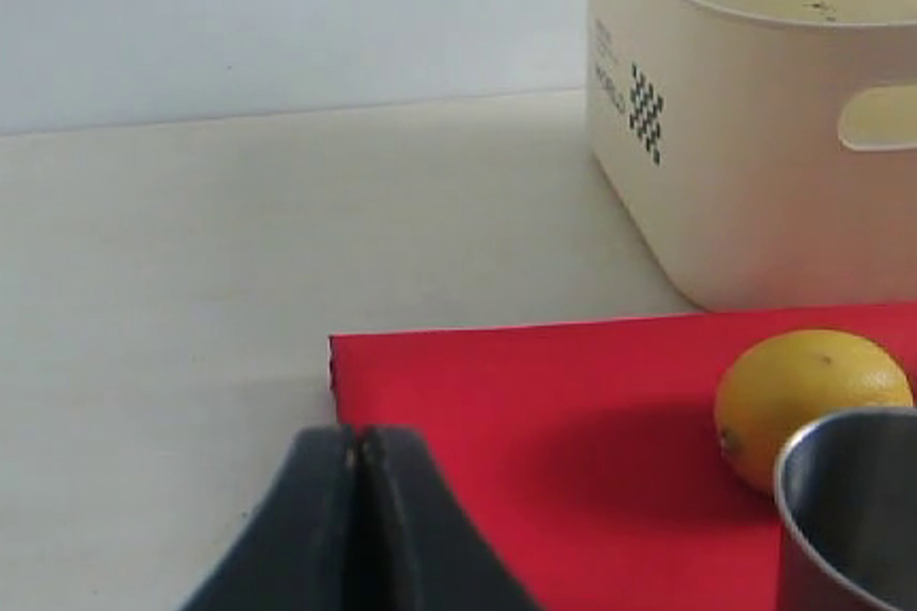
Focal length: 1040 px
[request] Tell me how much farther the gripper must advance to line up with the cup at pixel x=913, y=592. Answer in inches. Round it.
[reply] That'd be 6 in.
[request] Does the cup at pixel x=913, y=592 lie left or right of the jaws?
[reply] The answer is right.
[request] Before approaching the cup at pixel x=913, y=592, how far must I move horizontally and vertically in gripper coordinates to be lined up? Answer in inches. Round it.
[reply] The gripper should go 6 in to the right and 5 in down.
